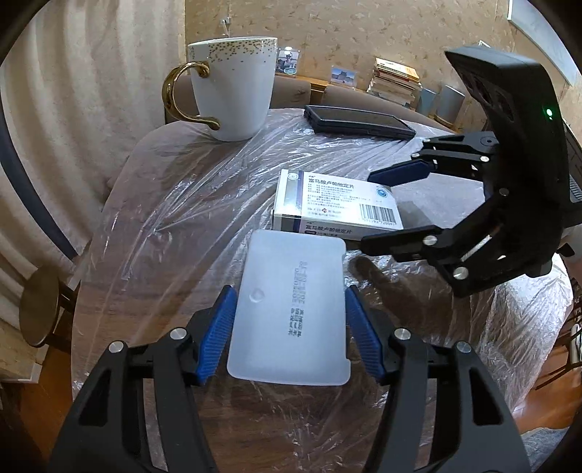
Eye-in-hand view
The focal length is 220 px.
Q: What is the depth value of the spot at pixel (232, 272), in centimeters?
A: 12.9
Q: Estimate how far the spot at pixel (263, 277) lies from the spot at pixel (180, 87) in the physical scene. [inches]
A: 57.9
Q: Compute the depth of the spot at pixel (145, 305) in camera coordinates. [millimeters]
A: 109
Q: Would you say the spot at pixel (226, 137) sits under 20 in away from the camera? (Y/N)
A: Y
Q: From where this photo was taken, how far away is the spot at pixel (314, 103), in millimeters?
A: 1016
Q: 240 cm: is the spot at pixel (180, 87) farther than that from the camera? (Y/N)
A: N
